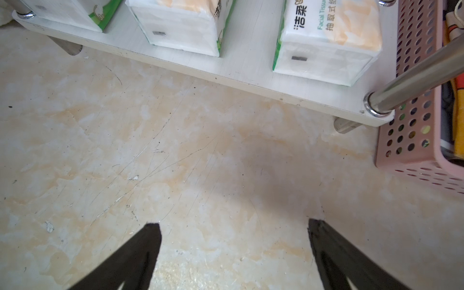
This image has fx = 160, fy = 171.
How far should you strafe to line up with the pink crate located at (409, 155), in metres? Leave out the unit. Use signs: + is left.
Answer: -0.197
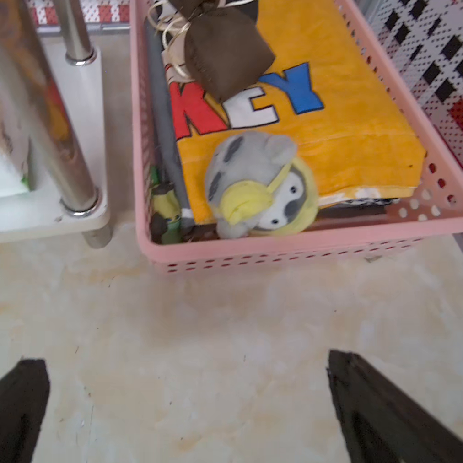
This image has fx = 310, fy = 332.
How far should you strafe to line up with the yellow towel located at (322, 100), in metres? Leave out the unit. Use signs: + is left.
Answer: -0.121
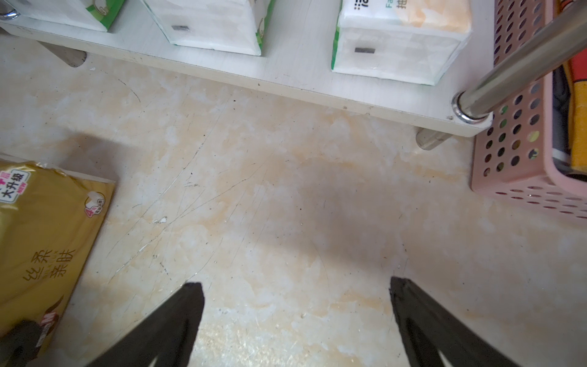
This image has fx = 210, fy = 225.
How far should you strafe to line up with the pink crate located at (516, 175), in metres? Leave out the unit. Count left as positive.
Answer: -0.187
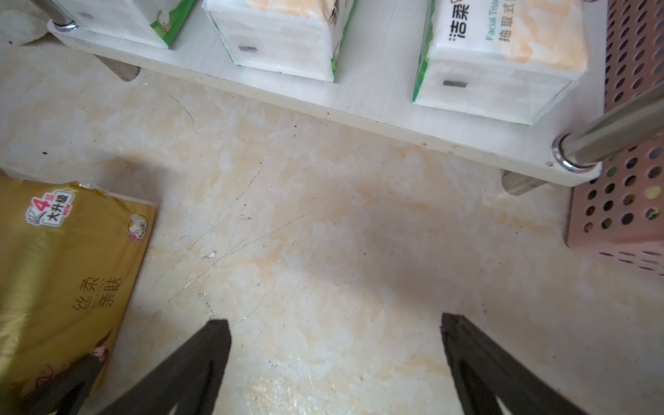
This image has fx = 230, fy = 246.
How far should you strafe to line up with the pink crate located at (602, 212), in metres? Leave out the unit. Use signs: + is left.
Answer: -0.222
